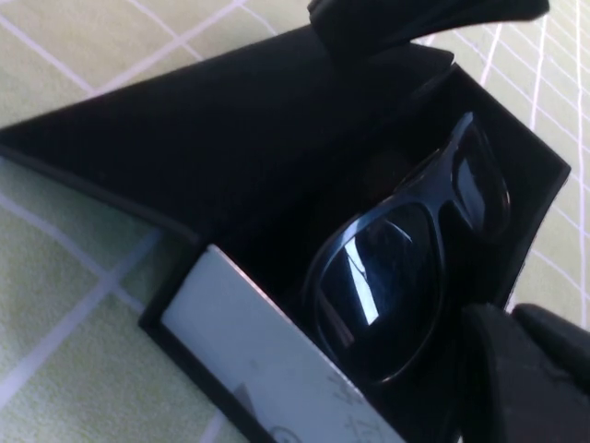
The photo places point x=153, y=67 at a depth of 7.1 in.
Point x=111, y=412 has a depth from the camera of 4.6 in.
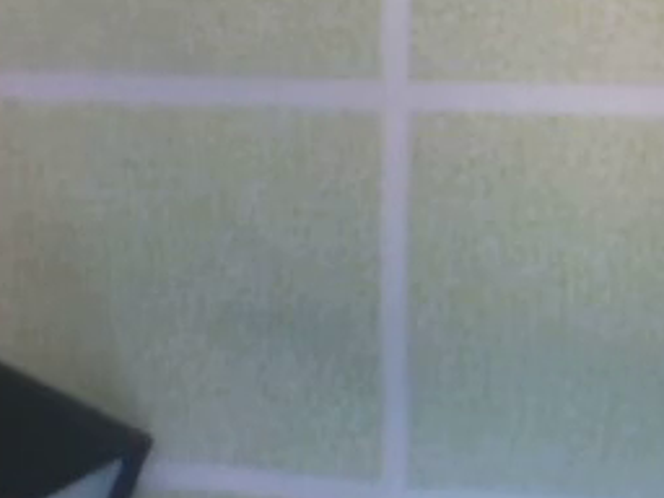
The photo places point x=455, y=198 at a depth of 5.8 in.
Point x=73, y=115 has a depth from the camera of 6.4 in.
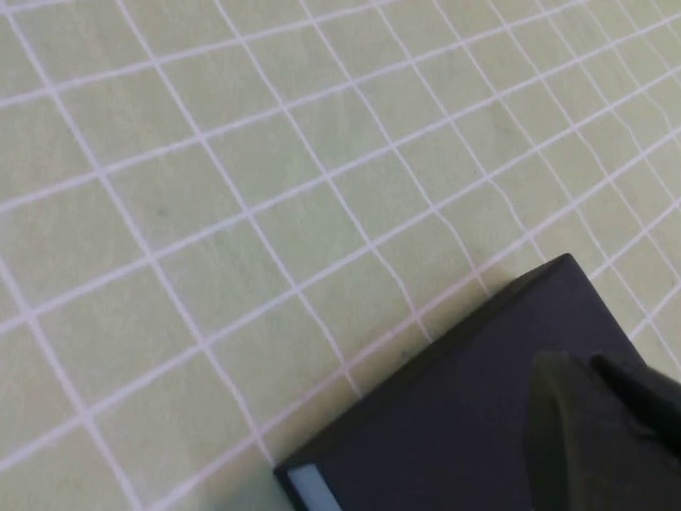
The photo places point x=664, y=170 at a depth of 16.9 in.
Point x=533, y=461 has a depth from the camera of 4.3 in.
